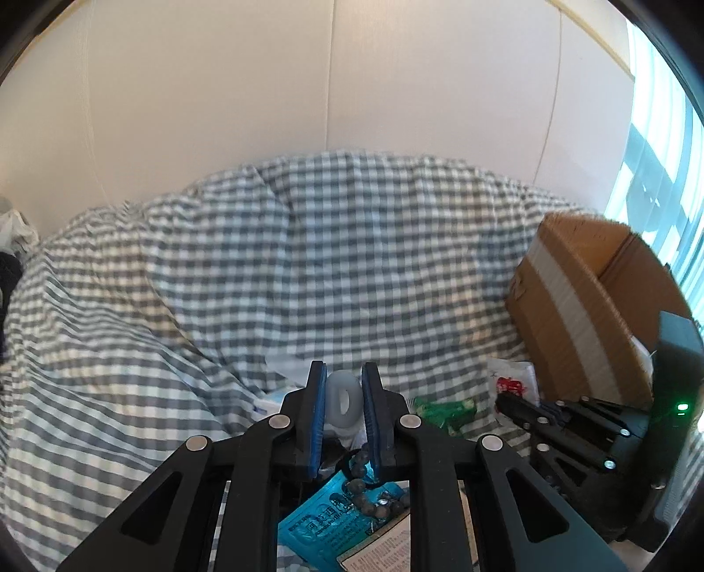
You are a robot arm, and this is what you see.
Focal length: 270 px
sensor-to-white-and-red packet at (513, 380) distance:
164mm
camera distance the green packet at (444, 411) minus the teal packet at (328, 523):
82mm
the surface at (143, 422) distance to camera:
159mm
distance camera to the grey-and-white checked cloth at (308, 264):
302mm
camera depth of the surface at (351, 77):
272mm
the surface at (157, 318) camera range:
263mm
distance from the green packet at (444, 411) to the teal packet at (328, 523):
147mm
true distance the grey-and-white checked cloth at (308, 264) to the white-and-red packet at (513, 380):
236mm
